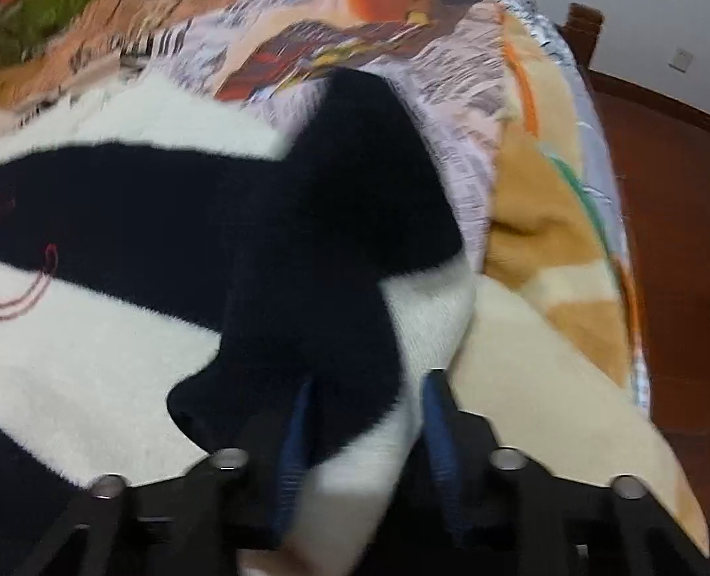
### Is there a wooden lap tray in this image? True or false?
False

